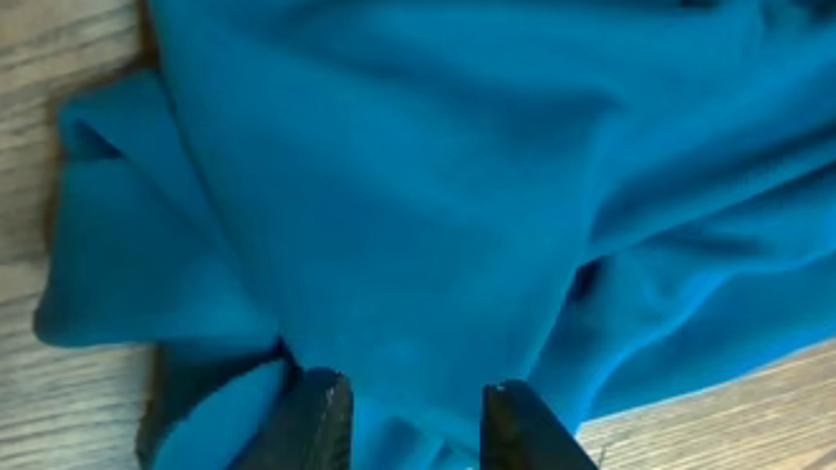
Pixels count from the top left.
> Is it a move to the right to line the TCP up with the blue cloth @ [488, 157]?
a. No
b. Yes
b. Yes
